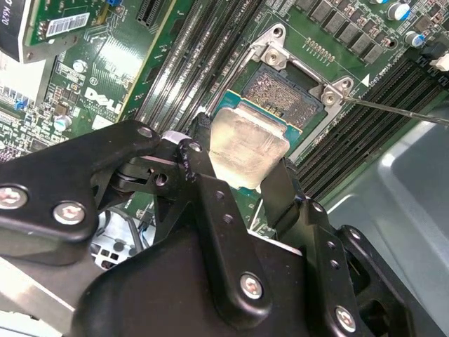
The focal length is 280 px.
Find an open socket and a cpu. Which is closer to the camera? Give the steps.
Open socket: at (291, 87), depth ~ 17.6 cm
Cpu: at (245, 144), depth ~ 14.5 cm
Compare the depths: 14.5 < 17.6
Closer: cpu
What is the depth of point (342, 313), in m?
0.068
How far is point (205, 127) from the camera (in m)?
0.138
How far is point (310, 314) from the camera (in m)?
0.070
